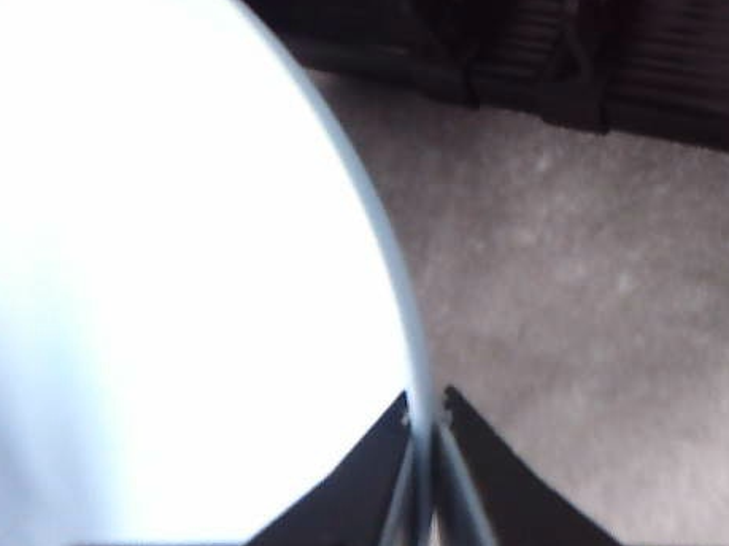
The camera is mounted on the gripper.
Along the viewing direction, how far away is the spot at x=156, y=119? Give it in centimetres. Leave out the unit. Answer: 15.4
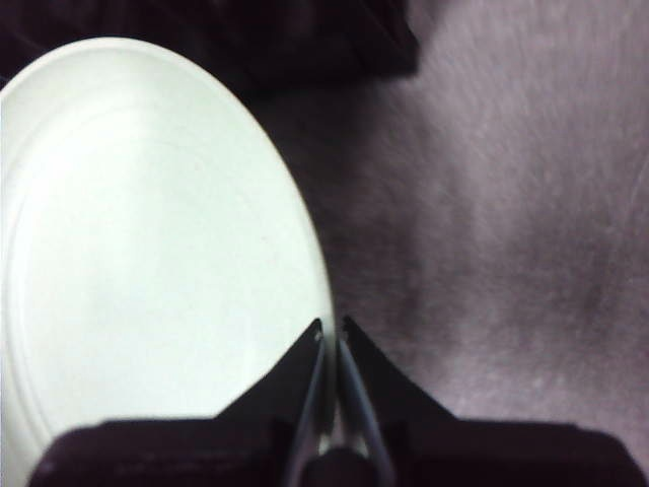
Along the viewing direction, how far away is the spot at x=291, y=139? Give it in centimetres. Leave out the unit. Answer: 21.5
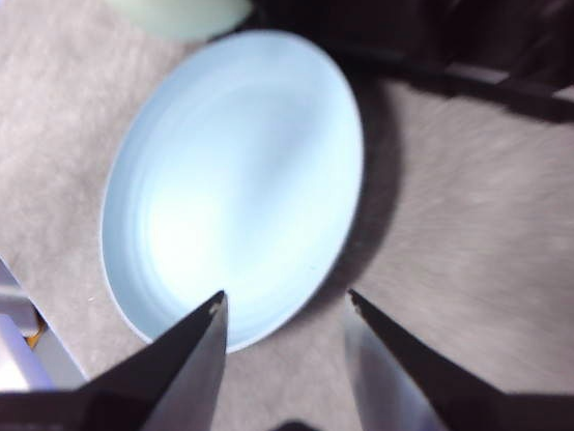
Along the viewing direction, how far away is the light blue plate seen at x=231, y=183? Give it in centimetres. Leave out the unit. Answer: 30.6
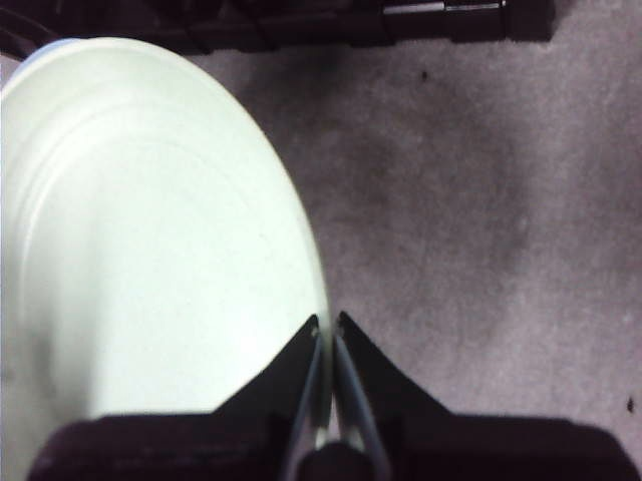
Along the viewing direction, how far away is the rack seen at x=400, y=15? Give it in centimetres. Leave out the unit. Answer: 20.8
